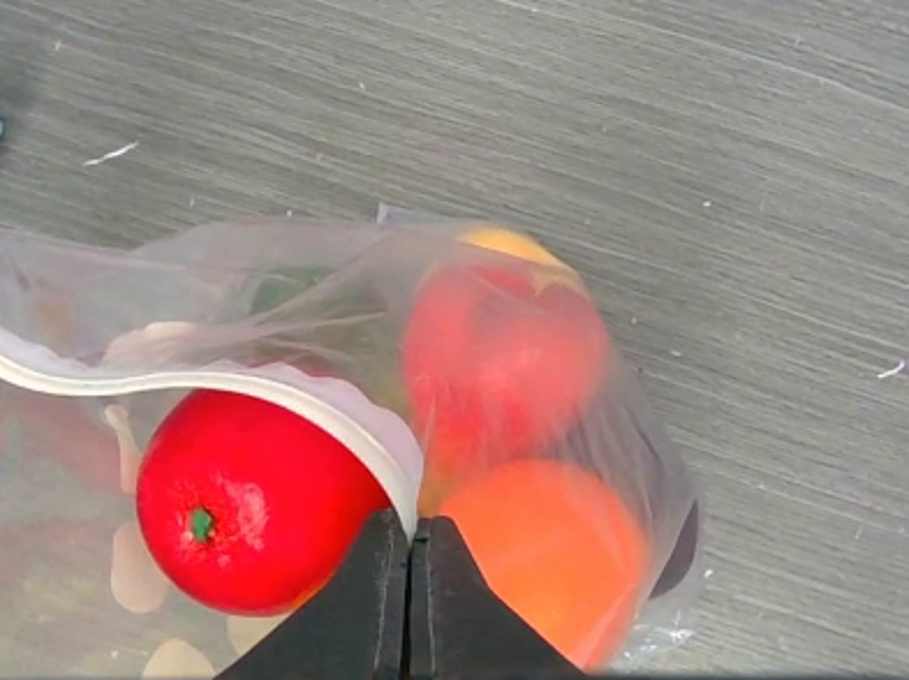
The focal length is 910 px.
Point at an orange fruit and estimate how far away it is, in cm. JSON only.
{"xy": [560, 547], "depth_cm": 24.2}
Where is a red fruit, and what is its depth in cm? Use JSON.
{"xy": [253, 500], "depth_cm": 26.2}
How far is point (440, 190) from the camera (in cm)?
38.5
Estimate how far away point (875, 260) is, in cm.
37.3
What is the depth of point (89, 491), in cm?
24.6
